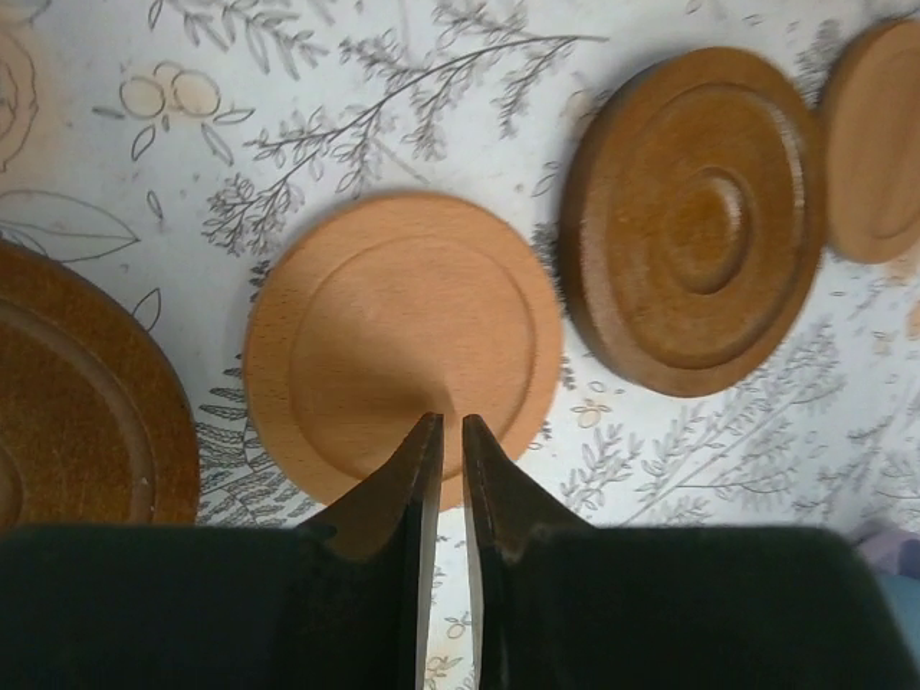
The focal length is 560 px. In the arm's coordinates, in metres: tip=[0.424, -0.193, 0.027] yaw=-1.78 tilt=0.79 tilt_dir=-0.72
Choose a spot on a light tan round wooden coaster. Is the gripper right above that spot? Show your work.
Light tan round wooden coaster: pixel (410, 308)
Going straight down, the gripper lands at: (438, 414)
Offset right in the picture: about -0.009 m
Offset up in the picture: about 0.031 m
Picture right, in the arm's axes = (cos(yaw), sin(yaw)) = (cos(-1.78), sin(-1.78)) = (-0.208, -0.978)
Picture up, in the arm's axes = (-sin(yaw), cos(yaw)) = (0.978, -0.208)
Move = offset right * picture right + offset up * picture up = -0.009 * (-0.208, -0.978) + 0.031 * (0.978, -0.208) = (0.032, 0.002) m
Goal = tip + move = (0.424, -0.193) + (0.032, 0.002) = (0.456, -0.191) m
Length of the move = sqrt(0.032^2 + 0.002^2) = 0.032 m
Lined up (within 0.02 m)? 0.032 >= 0.02, so no
